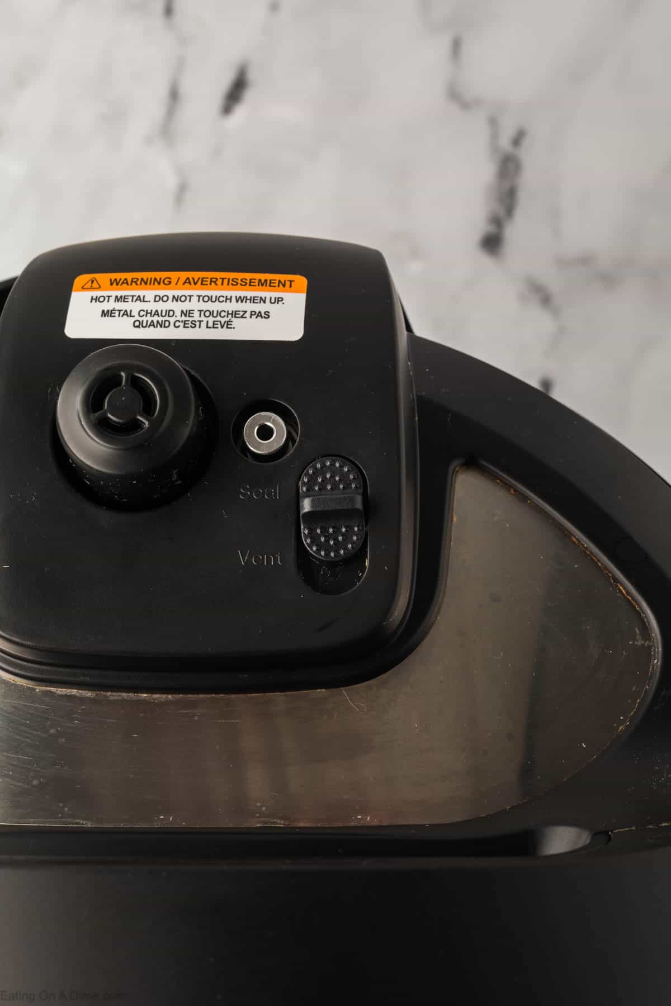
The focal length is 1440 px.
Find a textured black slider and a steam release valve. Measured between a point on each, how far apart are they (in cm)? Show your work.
Textured black slider: pixel (332, 509), depth ≈ 33.5 cm
Steam release valve: pixel (131, 427), depth ≈ 32.5 cm
Gap across the image ≈ 4.9 cm
Depth gap = 33.5 − 32.5 = 1.0 cm
Straight-line distance = √(gap across the image² + depth gap²) = √(4.9² + 1.0²) = 5.0 cm
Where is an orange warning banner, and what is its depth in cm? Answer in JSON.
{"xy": [187, 281], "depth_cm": 35.6}
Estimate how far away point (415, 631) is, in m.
0.356
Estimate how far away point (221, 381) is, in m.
0.345
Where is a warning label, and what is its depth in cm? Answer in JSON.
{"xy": [186, 305], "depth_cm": 35.2}
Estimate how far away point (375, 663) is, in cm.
35.0
